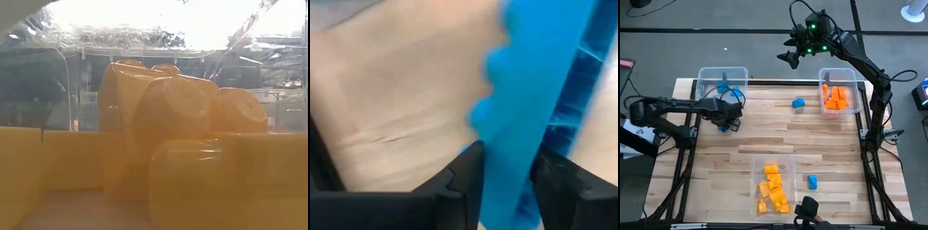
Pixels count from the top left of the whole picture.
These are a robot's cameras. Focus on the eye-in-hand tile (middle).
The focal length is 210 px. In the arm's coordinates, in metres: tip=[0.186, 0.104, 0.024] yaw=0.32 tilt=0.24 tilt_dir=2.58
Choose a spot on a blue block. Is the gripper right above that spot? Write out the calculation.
Blue block: at (540, 72)
Where the gripper would land: (508, 151)
Gap right in the picture: about 0.014 m
Gap up in the picture: about 0.040 m
Picture right, in the arm's axes = (cos(yaw), sin(yaw)) = (cos(0.32), sin(0.32)) = (0.949, 0.315)
Picture up, in the arm's axes = (-sin(yaw), cos(yaw)) = (-0.315, 0.949)
Move = gap right * picture right + gap up * picture up = 0.014 * (0.949, 0.315) + 0.040 * (-0.315, 0.949) = (0.001, 0.042) m
New position = tip + move = (0.186, 0.104) + (0.001, 0.042) = (0.187, 0.146) m
Length of the move = sqrt(0.001^2 + 0.042^2) = 0.042 m
Lined up (within 0.02 m)? 0.042 >= 0.02, so no
